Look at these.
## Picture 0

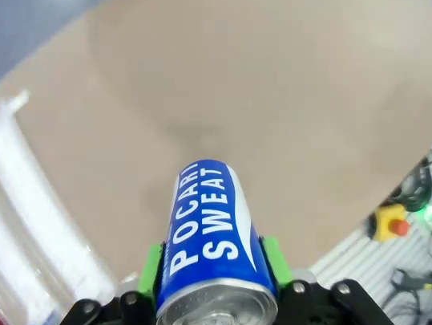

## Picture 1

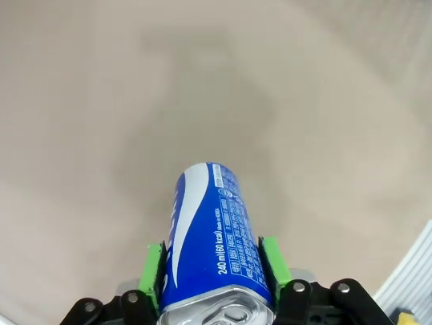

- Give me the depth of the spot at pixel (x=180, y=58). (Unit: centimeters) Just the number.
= 24.2
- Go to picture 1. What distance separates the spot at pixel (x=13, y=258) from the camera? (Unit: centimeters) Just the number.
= 26.7
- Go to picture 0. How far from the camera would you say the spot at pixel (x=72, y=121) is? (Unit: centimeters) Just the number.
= 42.7
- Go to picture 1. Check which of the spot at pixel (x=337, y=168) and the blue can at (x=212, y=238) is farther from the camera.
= spot at pixel (x=337, y=168)
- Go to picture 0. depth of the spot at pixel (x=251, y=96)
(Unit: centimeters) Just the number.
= 45.9
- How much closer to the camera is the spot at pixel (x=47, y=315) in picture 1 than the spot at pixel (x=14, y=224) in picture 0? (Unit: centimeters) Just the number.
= 12.1
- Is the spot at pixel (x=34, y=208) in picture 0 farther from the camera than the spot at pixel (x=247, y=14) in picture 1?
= yes
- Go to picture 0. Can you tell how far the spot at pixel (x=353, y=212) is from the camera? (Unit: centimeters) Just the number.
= 47.5
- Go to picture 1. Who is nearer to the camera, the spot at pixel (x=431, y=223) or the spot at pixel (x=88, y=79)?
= spot at pixel (x=88, y=79)
